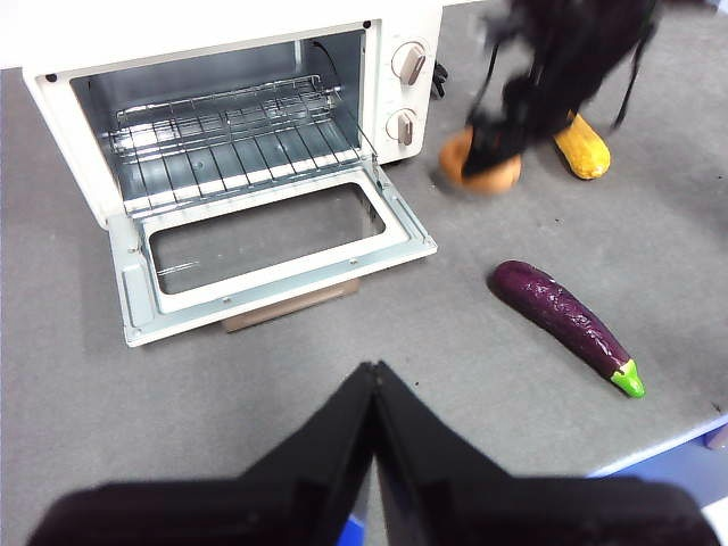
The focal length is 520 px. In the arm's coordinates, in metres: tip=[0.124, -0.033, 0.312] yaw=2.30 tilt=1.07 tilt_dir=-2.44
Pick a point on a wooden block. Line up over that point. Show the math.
Wooden block: pixel (254, 317)
Going straight down, the gripper lands: below the image
Gap right in the image ≈ -0.099 m
Gap up in the image ≈ 0.229 m
Image right, in the arm's axes = (cos(yaw), sin(yaw)) = (cos(2.30), sin(2.30)) = (-0.666, 0.746)
Image up, in the arm's axes = (-sin(yaw), cos(yaw)) = (-0.746, -0.666)
Move = gap right × image right + gap up × image up = -0.099 × (-0.666, 0.746) + 0.229 × (-0.746, -0.666) = (-0.105, -0.226) m
Target = tip + move = (0.124, -0.033) + (-0.105, -0.226) = (0.019, -0.259) m
Distance to move = √((-0.105)² + (-0.226)²) = 0.249 m
Lined up before the move (within 0.02 m)? 0.249 ≥ 0.02, so no
